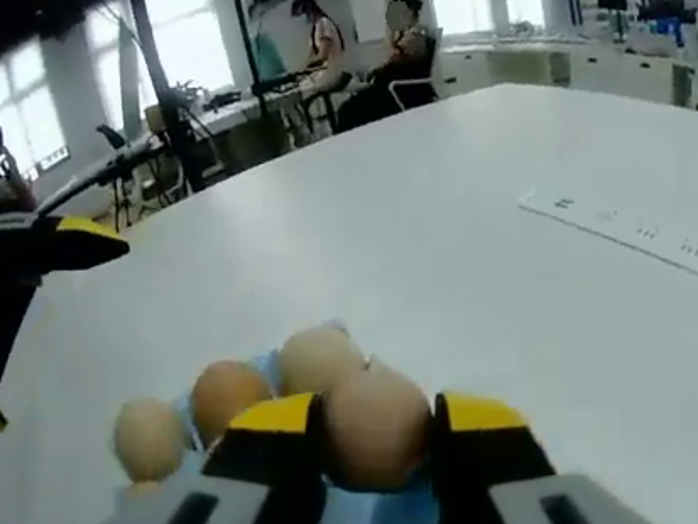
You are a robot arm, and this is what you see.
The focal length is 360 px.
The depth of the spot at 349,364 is 13.7 cm.
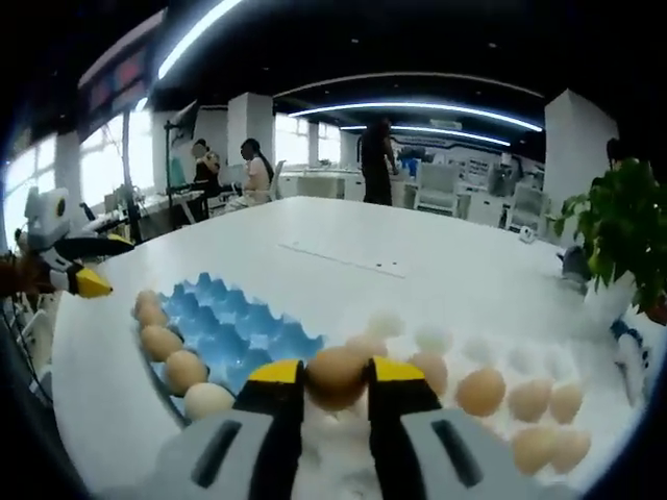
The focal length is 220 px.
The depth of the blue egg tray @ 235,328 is 19.1 cm.
